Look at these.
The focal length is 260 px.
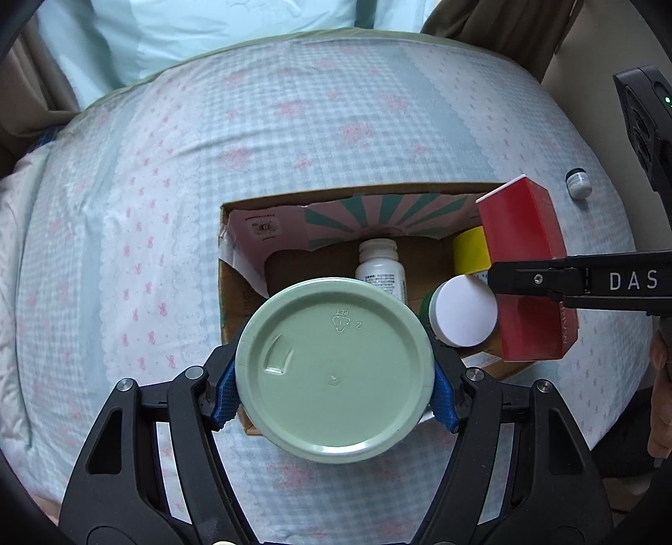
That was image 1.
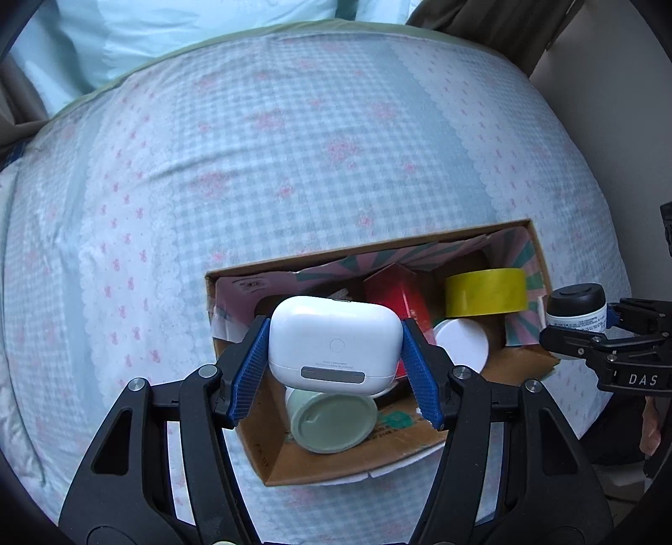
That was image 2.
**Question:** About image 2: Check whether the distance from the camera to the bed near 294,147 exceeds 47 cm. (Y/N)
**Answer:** N

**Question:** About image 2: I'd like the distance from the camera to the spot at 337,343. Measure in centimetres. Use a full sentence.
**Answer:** In camera coordinates, the spot at 337,343 has a depth of 9.3 cm.

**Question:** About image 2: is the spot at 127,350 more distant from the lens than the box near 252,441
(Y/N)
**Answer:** Y

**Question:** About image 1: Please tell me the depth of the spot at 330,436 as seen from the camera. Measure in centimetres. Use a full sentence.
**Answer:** The camera is separated from the spot at 330,436 by 7.3 cm.

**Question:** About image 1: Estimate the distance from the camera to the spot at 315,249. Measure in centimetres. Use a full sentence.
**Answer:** The distance between the camera and the spot at 315,249 comes out to 27.5 cm.

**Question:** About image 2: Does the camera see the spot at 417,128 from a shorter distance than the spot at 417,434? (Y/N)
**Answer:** N

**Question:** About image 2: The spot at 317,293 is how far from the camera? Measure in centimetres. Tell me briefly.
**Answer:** The spot at 317,293 is at a depth of 27.2 cm.

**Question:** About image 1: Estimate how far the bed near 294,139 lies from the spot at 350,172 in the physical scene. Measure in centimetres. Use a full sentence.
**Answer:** Taking depth into account, the spot at 350,172 and the bed near 294,139 are 9.6 cm apart.

